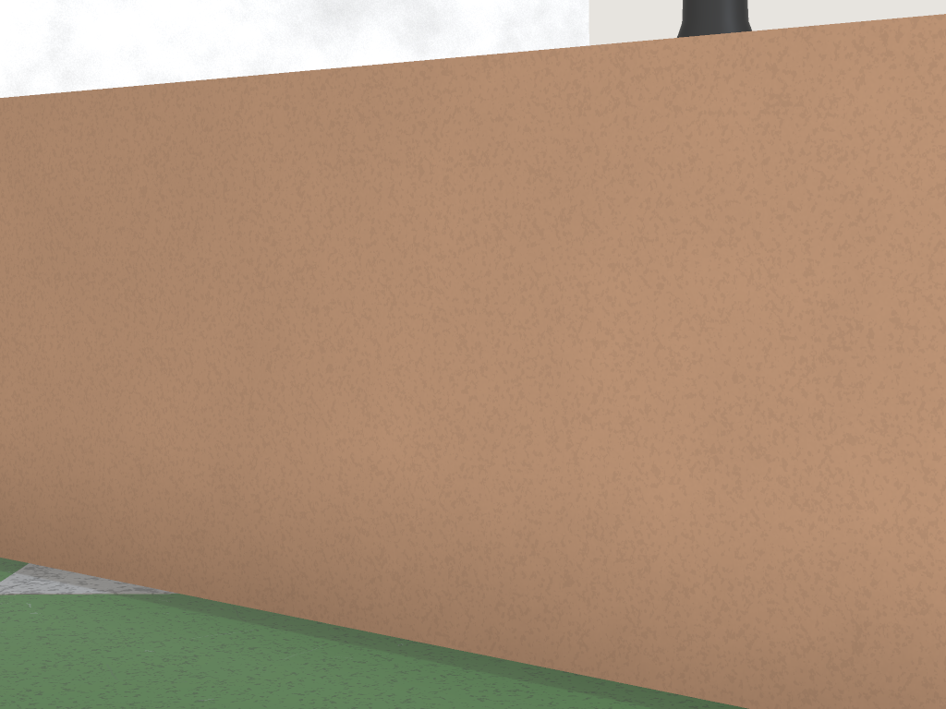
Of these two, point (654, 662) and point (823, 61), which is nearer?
point (823, 61)

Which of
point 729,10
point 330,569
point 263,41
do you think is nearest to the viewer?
point 330,569

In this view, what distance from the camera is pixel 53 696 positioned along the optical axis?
0.399 metres

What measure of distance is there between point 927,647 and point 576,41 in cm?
100.0

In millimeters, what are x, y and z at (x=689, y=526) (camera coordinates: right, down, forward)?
(39, 31, 387)

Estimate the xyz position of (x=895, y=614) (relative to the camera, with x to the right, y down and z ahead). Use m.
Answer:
(0.071, 0.044, 0.356)

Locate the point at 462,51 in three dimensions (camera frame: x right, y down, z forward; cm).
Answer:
(-0.6, -18.4, 128.9)

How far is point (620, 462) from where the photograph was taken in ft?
1.308

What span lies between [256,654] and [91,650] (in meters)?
0.035

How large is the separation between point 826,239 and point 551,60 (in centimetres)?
7.3

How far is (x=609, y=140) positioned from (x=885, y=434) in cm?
8.0

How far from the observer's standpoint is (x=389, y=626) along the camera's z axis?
449mm

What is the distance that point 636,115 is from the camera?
1.282ft

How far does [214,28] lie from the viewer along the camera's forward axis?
4.009ft

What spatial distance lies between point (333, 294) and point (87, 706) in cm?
11.0

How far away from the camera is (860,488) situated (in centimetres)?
35.9

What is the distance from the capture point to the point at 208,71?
1.222 meters

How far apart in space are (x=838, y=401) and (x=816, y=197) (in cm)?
3.5

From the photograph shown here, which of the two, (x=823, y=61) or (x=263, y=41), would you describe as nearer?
(x=823, y=61)

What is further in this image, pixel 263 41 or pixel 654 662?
pixel 263 41

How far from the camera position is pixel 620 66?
39.3cm

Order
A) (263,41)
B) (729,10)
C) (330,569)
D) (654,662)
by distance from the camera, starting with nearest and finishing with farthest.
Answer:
1. (654,662)
2. (330,569)
3. (729,10)
4. (263,41)

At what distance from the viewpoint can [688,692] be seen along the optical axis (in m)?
0.390
